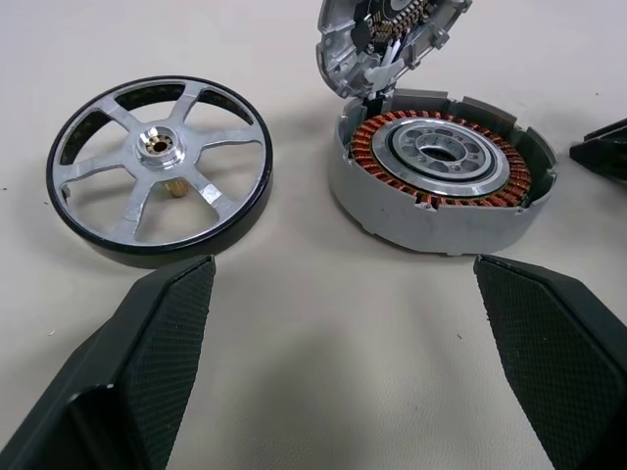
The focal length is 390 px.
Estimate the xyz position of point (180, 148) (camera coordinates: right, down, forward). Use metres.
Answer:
(-0.049, -0.033, 0.141)

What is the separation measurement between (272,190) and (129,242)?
6.6cm

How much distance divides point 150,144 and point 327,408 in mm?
111

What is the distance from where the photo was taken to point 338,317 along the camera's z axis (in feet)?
0.430

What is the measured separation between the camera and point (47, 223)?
5.93 inches

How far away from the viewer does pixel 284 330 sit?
12.6 centimetres

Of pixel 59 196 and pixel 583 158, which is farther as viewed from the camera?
pixel 583 158

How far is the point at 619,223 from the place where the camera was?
17.5cm

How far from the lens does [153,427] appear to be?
63mm

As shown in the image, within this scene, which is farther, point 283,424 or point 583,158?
point 583,158

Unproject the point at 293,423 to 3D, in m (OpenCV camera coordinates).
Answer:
(-0.005, 0.053, 0.108)

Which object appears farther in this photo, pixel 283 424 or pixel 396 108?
pixel 396 108

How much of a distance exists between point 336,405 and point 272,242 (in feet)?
0.218

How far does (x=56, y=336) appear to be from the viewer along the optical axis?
4.74 inches

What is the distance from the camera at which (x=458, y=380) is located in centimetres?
11.9

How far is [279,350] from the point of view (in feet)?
0.398

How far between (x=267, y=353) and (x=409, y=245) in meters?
0.067

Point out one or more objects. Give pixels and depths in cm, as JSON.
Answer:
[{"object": "motor housing", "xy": [441, 176], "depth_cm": 15.0}, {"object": "spoked rotor", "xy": [161, 166], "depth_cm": 13.9}]
